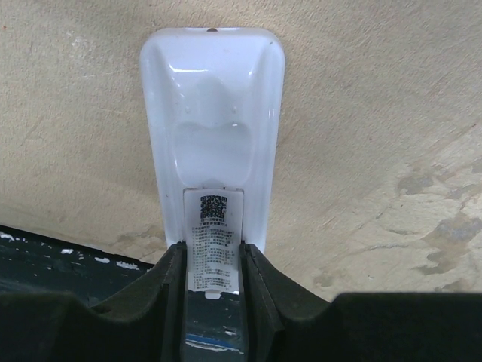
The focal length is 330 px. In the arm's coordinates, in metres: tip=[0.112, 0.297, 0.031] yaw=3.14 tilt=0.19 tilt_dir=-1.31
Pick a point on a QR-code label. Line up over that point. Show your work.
QR-code label: pixel (213, 241)
Going straight down, the gripper lands at: (214, 243)
Gap right in the image ≈ 0.000 m
Gap up in the image ≈ 0.006 m
Image right, in the arm's axes = (cos(yaw), sin(yaw)) = (cos(3.14), sin(3.14)) = (-1.000, 0.002)
Image up, in the arm's axes = (-sin(yaw), cos(yaw)) = (-0.002, -1.000)
Move = gap right × image right + gap up × image up = 0.000 × (-1.000, 0.002) + 0.006 × (-0.002, -1.000) = (0.000, -0.006) m
Target = tip + move = (0.112, 0.297) + (0.000, -0.006) = (0.112, 0.291) m
Distance to move = √(0.000² + (-0.006)²) = 0.006 m
Already lined up (within 0.02 m)? 0.006 < 0.02, so yes
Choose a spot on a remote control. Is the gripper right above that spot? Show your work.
Remote control: pixel (213, 113)
Going straight down, the gripper lands at: (214, 243)
Gap right in the image ≈ 0.001 m
Gap up in the image ≈ 0.064 m
Image right, in the arm's axes = (cos(yaw), sin(yaw)) = (cos(3.14), sin(3.14)) = (-1.000, 0.002)
Image up, in the arm's axes = (-sin(yaw), cos(yaw)) = (-0.002, -1.000)
Move = gap right × image right + gap up × image up = 0.001 × (-1.000, 0.002) + 0.064 × (-0.002, -1.000) = (-0.001, -0.064) m
Target = tip + move = (0.112, 0.297) + (-0.001, -0.064) = (0.111, 0.233) m
Distance to move = √((-0.001)² + (-0.064)²) = 0.064 m
Lined up (within 0.02 m)? 0.064 ≥ 0.02, so no
